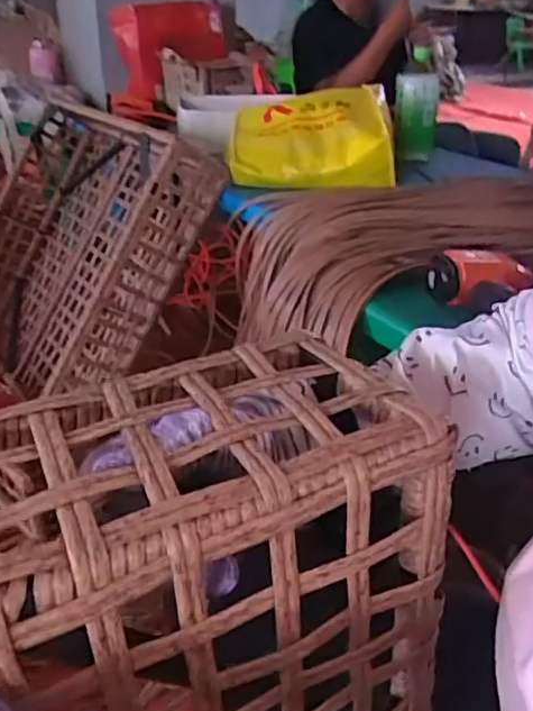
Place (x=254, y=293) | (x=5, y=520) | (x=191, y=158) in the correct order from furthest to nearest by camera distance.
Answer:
(x=191, y=158) > (x=254, y=293) > (x=5, y=520)

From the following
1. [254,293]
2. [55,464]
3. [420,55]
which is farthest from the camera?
[420,55]

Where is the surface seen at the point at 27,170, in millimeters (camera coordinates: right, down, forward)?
(-595, -461, 1617)

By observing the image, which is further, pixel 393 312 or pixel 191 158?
pixel 191 158

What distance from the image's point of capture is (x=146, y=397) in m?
0.341

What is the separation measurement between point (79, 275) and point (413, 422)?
1326 mm

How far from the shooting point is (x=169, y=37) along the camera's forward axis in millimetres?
1772

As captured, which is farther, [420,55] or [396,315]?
[420,55]

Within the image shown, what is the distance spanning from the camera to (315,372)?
13.58 inches

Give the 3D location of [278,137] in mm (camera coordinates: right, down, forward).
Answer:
(22, -390, 1156)

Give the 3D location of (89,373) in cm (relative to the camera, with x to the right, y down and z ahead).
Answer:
(-33.9, 3.4, 125.0)

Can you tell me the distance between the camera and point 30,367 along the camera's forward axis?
1531mm

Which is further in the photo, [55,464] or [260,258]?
[260,258]

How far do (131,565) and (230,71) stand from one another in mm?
1594

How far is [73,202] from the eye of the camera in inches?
63.04

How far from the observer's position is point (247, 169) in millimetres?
1136

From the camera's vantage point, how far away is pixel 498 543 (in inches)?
40.71

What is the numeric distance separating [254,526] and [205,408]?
74 mm

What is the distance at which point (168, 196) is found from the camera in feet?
3.726

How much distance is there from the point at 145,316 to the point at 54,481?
94.2 cm

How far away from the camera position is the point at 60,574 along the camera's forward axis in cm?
22.6

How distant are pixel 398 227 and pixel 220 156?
24.94 inches

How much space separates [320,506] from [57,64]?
7.760ft
